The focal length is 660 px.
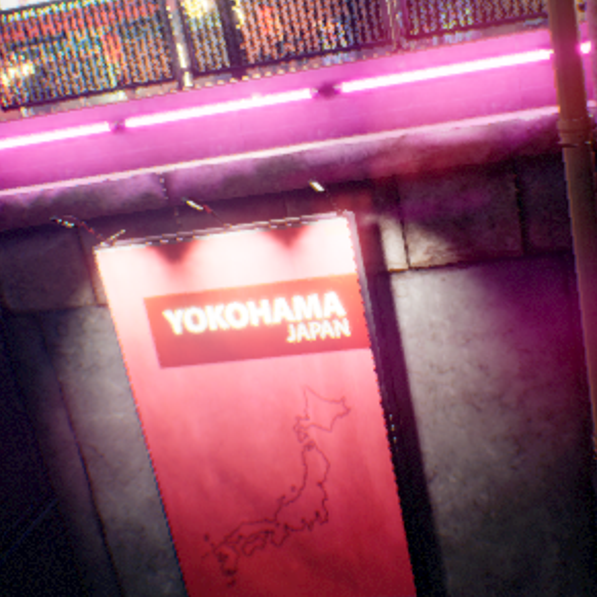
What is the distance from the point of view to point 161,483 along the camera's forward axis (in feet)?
25.8

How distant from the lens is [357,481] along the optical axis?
7271 millimetres

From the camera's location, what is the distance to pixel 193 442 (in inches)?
298

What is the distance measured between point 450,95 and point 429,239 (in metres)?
1.51

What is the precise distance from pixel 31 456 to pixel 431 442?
16.5ft

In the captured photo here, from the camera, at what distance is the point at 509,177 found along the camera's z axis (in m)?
6.25

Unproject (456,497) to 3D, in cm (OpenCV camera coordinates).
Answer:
(186, 222, 787)

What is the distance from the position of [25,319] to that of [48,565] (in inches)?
137

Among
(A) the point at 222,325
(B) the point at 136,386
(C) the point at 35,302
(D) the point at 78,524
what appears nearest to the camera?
(A) the point at 222,325

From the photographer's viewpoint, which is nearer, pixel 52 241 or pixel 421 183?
pixel 421 183

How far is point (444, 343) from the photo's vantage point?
7156mm

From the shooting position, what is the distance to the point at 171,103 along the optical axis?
7.16 meters

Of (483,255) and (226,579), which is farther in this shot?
(226,579)

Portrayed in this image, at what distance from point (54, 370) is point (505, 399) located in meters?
5.31

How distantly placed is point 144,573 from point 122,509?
94 centimetres

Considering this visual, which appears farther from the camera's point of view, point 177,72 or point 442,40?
point 442,40

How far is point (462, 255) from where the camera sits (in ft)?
22.0

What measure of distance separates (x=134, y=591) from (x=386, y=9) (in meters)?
7.97

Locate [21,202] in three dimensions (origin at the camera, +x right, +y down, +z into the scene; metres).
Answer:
(-2.98, -1.11, 7.46)

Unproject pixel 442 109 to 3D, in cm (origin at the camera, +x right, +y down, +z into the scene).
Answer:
(150, -197, 648)

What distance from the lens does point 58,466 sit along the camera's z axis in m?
9.05

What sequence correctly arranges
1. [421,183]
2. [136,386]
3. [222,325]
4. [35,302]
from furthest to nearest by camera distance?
1. [35,302]
2. [136,386]
3. [222,325]
4. [421,183]

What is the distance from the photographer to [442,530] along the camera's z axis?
318 inches
